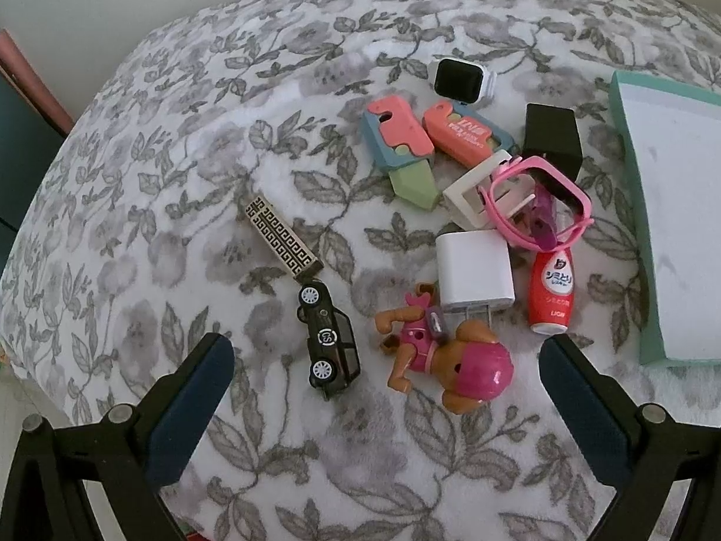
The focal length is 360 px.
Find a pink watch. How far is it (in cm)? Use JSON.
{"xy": [540, 206], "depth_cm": 18.6}
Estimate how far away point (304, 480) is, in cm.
18.0
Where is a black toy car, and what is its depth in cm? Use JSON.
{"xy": [331, 347], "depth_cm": 18.8}
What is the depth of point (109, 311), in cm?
26.8
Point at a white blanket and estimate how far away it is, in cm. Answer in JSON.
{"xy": [328, 447], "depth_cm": 18.8}
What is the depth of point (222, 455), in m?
0.194
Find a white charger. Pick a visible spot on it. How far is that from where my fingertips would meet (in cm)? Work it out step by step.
Where the fingertips would meet: at (383, 327), depth ≈ 13.1 cm
White charger: at (473, 272), depth ≈ 19.5 cm
Ahead = object depth − fingertip depth = 19.5 − 13.1 = 6.4 cm
Right of the fingertips ≈ 4.9 cm
Down from the fingertips ≈ -1.3 cm
Straight-line distance = √(ahead² + right² + down²) = √(6.4² + 4.9² + (-1.3)²) = 8.2 cm
